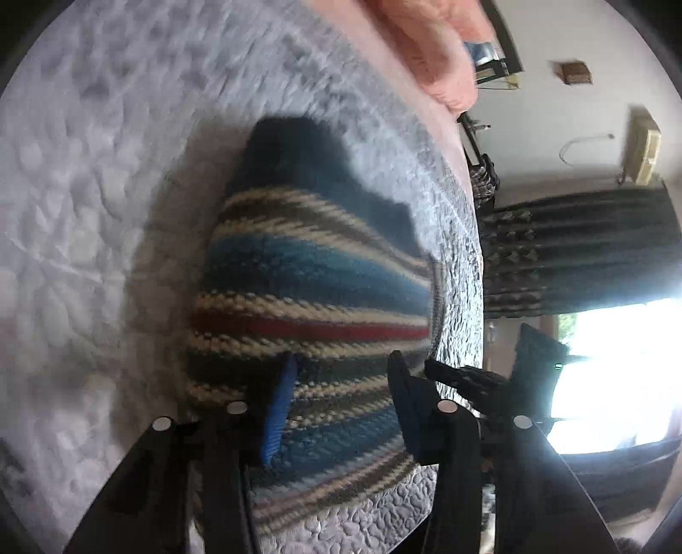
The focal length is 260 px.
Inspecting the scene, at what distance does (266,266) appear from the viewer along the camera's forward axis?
0.106 m

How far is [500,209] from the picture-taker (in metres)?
2.217

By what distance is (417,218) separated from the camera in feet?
1.251

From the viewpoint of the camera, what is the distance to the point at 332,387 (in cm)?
12.4

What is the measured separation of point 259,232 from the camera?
4.24 inches

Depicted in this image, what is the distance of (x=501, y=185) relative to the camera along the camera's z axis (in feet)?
7.150

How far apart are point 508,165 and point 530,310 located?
1.347 meters

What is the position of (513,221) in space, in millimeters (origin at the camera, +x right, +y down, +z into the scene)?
(1708, -675, 2117)

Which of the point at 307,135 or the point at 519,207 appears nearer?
the point at 307,135

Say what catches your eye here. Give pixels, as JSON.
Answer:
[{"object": "bright window", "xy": [618, 371]}, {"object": "dark patterned curtain", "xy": [584, 252]}]

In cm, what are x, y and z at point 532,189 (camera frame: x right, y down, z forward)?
(195.9, -102.8, 201.0)

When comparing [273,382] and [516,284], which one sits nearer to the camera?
[273,382]

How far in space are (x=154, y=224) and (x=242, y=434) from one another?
0.371 ft

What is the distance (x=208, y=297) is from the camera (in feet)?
0.334

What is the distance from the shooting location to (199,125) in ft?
0.420

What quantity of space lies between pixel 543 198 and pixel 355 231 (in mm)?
2818

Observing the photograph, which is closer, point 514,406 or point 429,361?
point 514,406

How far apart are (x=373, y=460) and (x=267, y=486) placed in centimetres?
8.2
